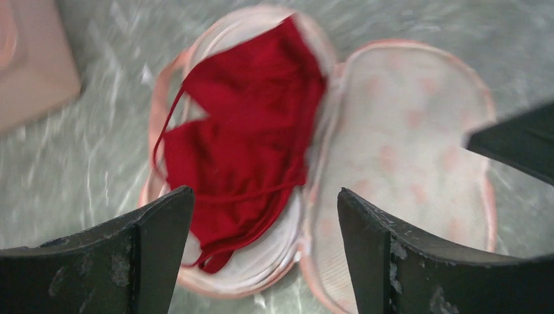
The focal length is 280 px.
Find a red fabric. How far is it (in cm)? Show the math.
Location: (235, 152)
Edge pixels: (204, 59), (280, 213)
Apparent span = sqrt((280 - 204)^2 + (213 - 59)^2) = 172 px
Real span: about 18.6 cm
Distance = focal length * real span / apparent span = 280 * 18.6 / 172 = 30.3 cm
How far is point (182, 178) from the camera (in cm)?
28.5
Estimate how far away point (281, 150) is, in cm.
28.3
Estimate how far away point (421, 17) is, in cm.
35.0
